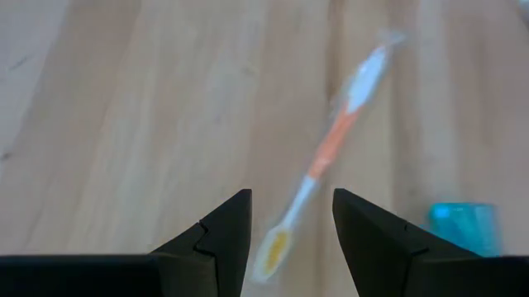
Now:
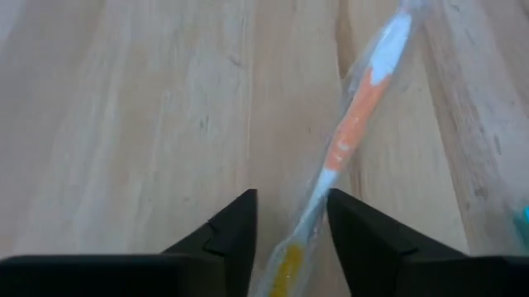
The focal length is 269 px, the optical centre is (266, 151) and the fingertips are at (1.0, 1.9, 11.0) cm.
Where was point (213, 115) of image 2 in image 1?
[225, 115]
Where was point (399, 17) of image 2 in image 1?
[375, 55]
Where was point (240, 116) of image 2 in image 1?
[245, 119]
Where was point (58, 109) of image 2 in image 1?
[102, 102]
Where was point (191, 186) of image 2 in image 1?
[205, 175]
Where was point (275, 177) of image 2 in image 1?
[269, 173]
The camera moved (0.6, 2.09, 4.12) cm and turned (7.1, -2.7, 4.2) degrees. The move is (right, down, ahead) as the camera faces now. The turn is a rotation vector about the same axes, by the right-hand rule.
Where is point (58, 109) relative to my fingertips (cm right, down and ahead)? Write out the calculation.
Same point in image 1: (102, 102)
Lens distortion: small
With the camera's turn undone = (102, 102) rotated by (-7.1, 2.7, -4.2) degrees = (119, 148)
Disparity in x = 119 − 58 = 61 px
Pixels from centre = 119 − 266 = -147 px
Depth = (focal length × move right − pixels from centre × move ahead) ÷ disparity = (269 × 0.6 − (-147) × 4.12) ÷ 61 = (161.4 − (-605.64)) ÷ 61 = 767.04 ÷ 61 = 12.6 cm
Right of the camera ≈ -9.9 cm
Down from the camera ≈ -2.0 cm
From the fingertips = (right, down, depth) − fingertips = (-9.9, -2.0, 12.6) − (1.0, 1.9, 11.0) = (-10.9, -3.9, 1.6) cm
If I closed now, would that point be between the fingertips? no
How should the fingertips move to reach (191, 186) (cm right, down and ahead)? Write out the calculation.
Same point in image 1: (205, 175)
Lens distortion: small
With the camera's turn undone = (205, 175) rotated by (-7.1, 2.7, -4.2) degrees = (220, 213)
Disparity in x = 220 − 191 = 29 px
Pixels from centre = 220 − 266 = -46 px
Depth = (focal length × move right − pixels from centre × move ahead) ÷ disparity = (269 × 0.6 − (-46) × 4.12) ÷ 29 = (161.4 − (-189.52)) ÷ 29 = 350.92 ÷ 29 = 12.1 cm
Right of the camera = (x − centre x) × depth ÷ focal length = (191 − 266) × 12.1 ÷ 269 = -3.4 cm
Down from the camera = (y − centre y) × depth ÷ focal length = (186 − 151) × 12.1 ÷ 269 = 1.6 cm
From the fingertips = (right, down, depth) − fingertips = (-3.4, 1.6, 12.1) − (1.0, 1.9, 11.0) = (-4.4, -0.3, 1.1) cm
If I closed now, would that point be between the fingertips? maybe
